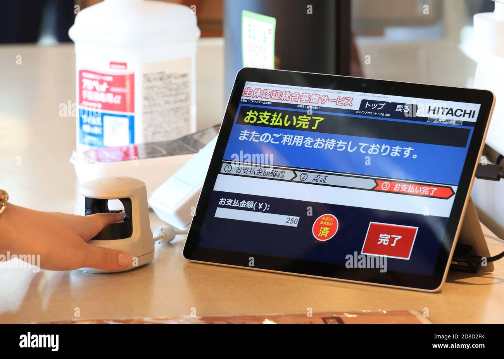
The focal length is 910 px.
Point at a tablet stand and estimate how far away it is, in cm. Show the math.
Location: (474, 234)
Opposite edges: (469, 197), (485, 271)
Size in the image = √((485 − 469)² + (271 − 197)²) = 76 px
Real size ≈ 6.9 cm
Distance = focal length × real size / size in the image = 910 × 6.9 / 76 = 82.6 cm
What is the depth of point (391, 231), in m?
0.82
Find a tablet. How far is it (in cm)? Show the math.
Location: (339, 179)
Opposite edges: (201, 194), (478, 158)
Size in the image = √((478 − 201)² + (194 − 158)²) = 279 px
Real size ≈ 25.7 cm
Distance = focal length × real size / size in the image = 910 × 25.7 / 279 = 83.8 cm
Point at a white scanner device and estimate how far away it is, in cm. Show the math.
Location: (132, 222)
Opposite edges: (106, 177), (139, 266)
Size in the image = √((139 − 106)² + (266 − 177)²) = 95 px
Real size ≈ 8.9 cm
Distance = focal length × real size / size in the image = 910 × 8.9 / 95 = 85.3 cm
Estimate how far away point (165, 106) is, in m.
1.11
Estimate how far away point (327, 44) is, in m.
1.04
